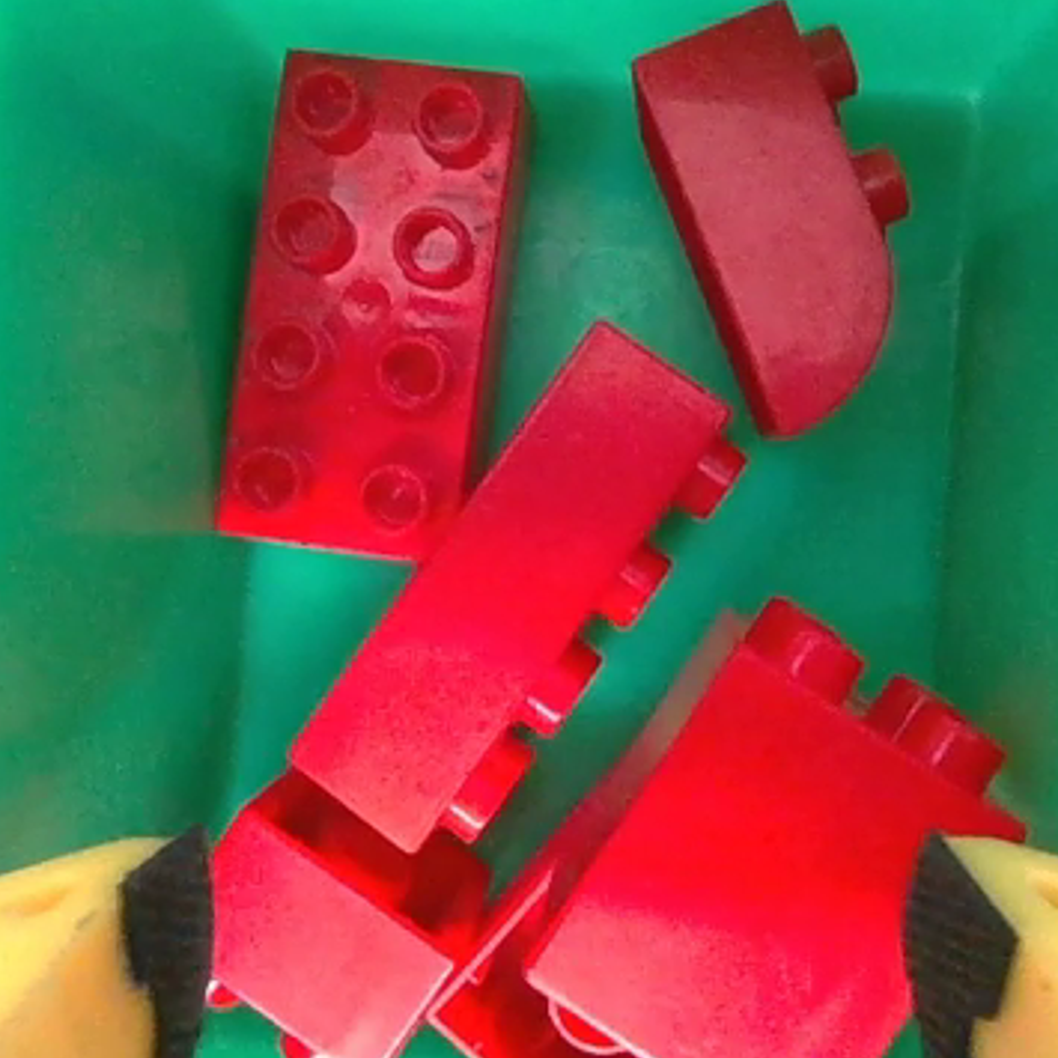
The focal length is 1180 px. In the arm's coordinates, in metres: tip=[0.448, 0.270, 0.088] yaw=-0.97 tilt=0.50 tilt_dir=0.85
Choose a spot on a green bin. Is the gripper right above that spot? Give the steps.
Green bin: pixel (43, 114)
Going straight down, the gripper lands at: (607, 756)
Offset right in the picture ≈ -0.049 m
Offset up in the picture ≈ 0.067 m
Picture right, in the arm's axes = (cos(yaw), sin(yaw)) = (cos(-0.97), sin(-0.97)) = (0.565, -0.825)
Picture up, in the arm's axes = (-sin(yaw), cos(yaw)) = (0.825, 0.565)
Move = offset right * picture right + offset up * picture up = -0.049 * (0.565, -0.825) + 0.067 * (0.825, 0.565) = (0.028, 0.078) m
Goal = tip + move = (0.448, 0.270) + (0.028, 0.078) = (0.476, 0.348) m
Length of the move = sqrt(0.028^2 + 0.078^2) = 0.083 m
Lined up (within 0.02 m)? 0.083 >= 0.02, so no
